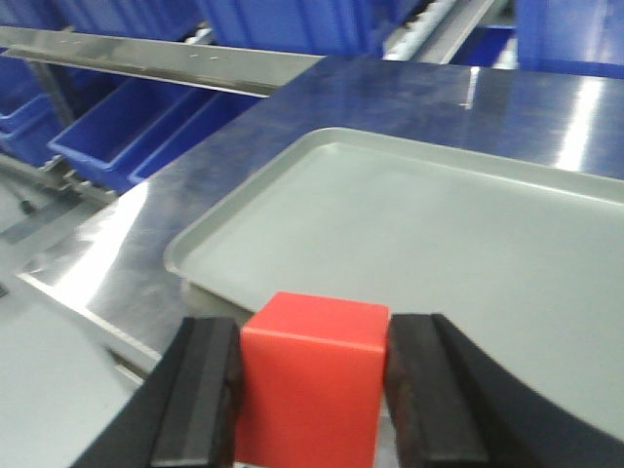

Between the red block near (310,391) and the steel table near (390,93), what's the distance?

approximately 51.3 cm

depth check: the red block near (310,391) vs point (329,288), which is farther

point (329,288)

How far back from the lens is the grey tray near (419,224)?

approximately 39.0 cm

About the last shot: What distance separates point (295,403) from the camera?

approximately 10.6 cm

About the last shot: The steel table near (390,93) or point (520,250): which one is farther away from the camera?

the steel table near (390,93)

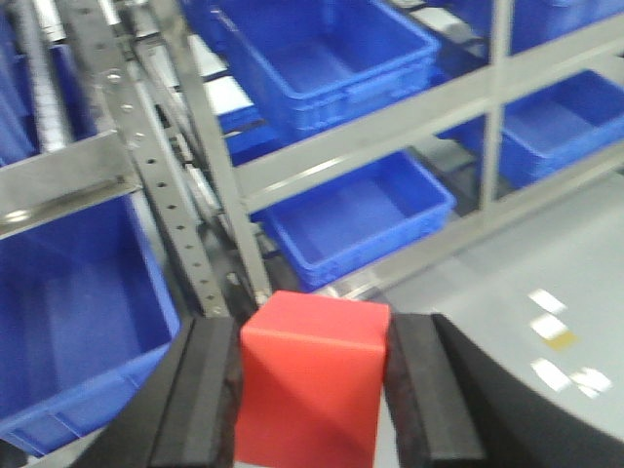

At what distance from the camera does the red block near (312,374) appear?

approximately 10.4 cm

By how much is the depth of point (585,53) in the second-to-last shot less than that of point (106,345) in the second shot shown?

57.1 cm

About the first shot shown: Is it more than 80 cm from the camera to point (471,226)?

no

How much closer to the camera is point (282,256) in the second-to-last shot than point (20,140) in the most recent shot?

29.4 cm

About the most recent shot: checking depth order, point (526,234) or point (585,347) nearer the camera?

point (585,347)

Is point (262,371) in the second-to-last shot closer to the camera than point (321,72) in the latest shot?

yes

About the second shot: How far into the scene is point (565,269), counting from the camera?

approximately 148.0 cm

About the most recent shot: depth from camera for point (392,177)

approximately 137.6 cm

